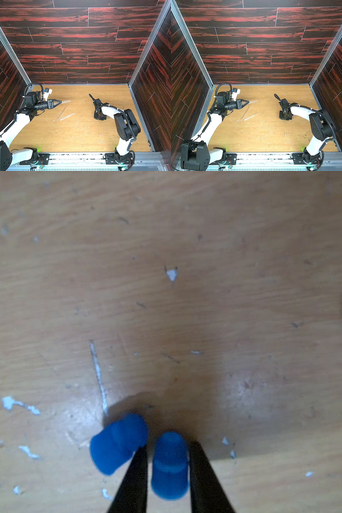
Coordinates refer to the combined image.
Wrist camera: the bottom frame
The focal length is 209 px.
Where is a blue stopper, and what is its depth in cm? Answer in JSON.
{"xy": [168, 465], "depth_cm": 8.0}
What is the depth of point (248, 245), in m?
0.071
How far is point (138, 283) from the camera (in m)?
0.075
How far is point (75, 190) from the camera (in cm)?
6.8
